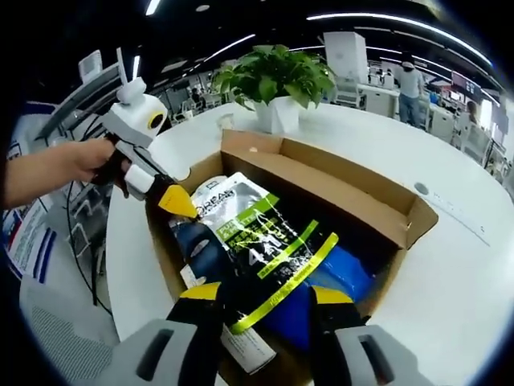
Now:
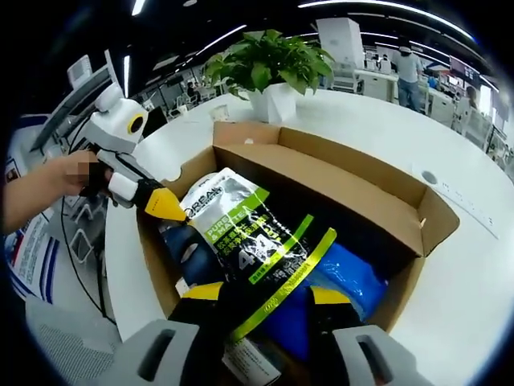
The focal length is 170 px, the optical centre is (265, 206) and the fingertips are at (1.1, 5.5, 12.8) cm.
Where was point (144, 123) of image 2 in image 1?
[163, 121]
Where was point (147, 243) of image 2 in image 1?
[156, 236]
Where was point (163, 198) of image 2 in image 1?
[176, 194]
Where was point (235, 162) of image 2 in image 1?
[242, 167]
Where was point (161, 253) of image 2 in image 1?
[168, 247]
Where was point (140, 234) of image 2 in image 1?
[150, 227]
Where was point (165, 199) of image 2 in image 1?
[178, 195]
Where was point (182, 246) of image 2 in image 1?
[193, 241]
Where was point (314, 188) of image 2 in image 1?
[319, 195]
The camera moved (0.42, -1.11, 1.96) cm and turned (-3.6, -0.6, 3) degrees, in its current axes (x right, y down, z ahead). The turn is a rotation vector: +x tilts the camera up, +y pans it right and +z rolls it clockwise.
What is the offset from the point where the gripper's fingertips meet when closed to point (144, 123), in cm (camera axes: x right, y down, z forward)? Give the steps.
Match in image 1: (163, 121)
Lens distortion: too large to triangulate
Depth ≈ 15.6 cm
Right of the camera ≈ -15.4 cm
Down from the camera ≈ -10.7 cm
Offset = (right, down, depth) − fingertips = (-15.4, -10.7, 15.6) − (1.1, 5.5, 12.8) = (-16.5, -16.2, 2.8) cm
Would closing now pinch that exact spot? no
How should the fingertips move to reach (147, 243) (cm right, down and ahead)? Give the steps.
Match in image 1: (156, 236)
Lens distortion: too large to triangulate
Depth ≈ 15.2 cm
Right of the camera ≈ -13.1 cm
Down from the camera ≈ 4.0 cm
Offset = (right, down, depth) − fingertips = (-13.1, 4.0, 15.2) − (1.1, 5.5, 12.8) = (-14.2, -1.5, 2.4) cm
Would closing now pinch that exact spot? no
